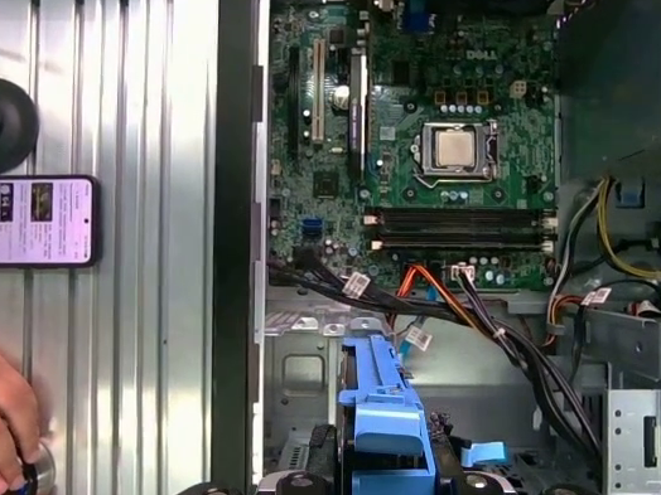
whats closer to the camera the phone located at (23,221) or the point located at (380,428)
=> The point located at (380,428) is nearer the lens.
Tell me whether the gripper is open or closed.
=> It's hard to tell, because only parts of the gripper show at the bottom edge of the photo.
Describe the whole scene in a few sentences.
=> An open computer case holds a green motherboard with a bare processor in its socket, black memory slots, bundles of cables and a blue plastic bracket. To the left, a phone with its screen on lies on a ridged silver surface, with a round black object above it. Part of a person's hand is visible at the lower left, and dark gripper parts show along the bottom edge.
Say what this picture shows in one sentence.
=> An open Dell desktop computer seen from above, with its green motherboard exposed, next to a phone lying on a ridged metallic surface.
